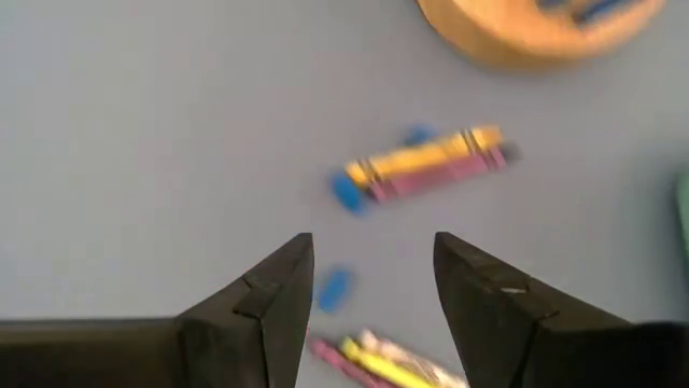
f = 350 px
How far from the tips of my gripper is the purple crayon seen at [403, 184], in centimeters?
=> 9.5
